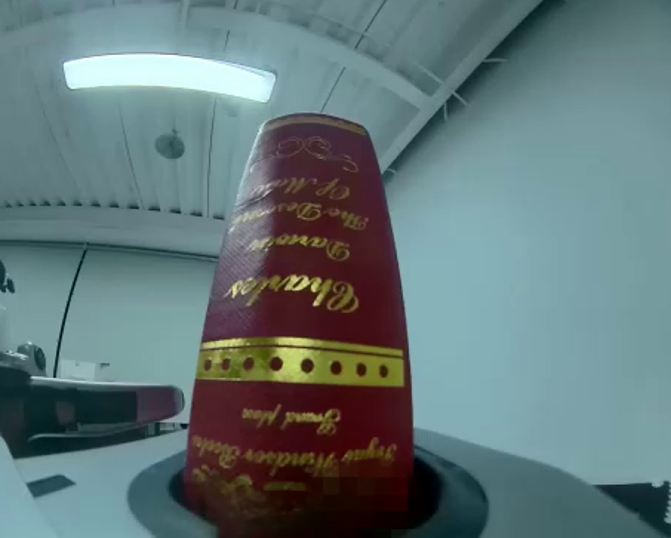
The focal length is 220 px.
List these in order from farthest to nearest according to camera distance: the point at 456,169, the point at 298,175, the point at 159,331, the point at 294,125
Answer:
1. the point at 159,331
2. the point at 456,169
3. the point at 294,125
4. the point at 298,175

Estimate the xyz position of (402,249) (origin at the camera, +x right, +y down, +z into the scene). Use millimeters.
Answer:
(477, -144, 1610)

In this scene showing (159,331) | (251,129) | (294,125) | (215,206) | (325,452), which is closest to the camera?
(325,452)

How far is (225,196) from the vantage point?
1985 millimetres

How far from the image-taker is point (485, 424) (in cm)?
78.8

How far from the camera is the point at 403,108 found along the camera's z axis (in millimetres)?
1425

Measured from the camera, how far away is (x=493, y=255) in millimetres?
1000

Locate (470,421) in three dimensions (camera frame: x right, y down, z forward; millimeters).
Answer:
(678, 706, 855)

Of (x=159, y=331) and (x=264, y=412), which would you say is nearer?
(x=264, y=412)

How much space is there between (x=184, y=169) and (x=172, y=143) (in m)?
0.61

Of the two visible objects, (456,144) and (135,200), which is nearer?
(456,144)

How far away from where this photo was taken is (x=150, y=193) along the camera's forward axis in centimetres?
177.5

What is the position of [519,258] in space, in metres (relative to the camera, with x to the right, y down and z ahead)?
(0.826, -0.074, 0.884)

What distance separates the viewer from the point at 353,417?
0.05 m

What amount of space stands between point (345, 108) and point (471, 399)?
1.90 metres

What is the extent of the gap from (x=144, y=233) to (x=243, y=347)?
2650mm

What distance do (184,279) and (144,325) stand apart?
0.62 metres

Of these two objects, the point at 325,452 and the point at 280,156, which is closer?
the point at 325,452

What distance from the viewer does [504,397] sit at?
2.507 feet

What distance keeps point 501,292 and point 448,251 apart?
0.40 metres

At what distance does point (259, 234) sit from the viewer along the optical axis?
0.214 feet

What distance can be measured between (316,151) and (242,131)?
1.82m

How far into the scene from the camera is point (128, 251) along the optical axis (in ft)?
6.14
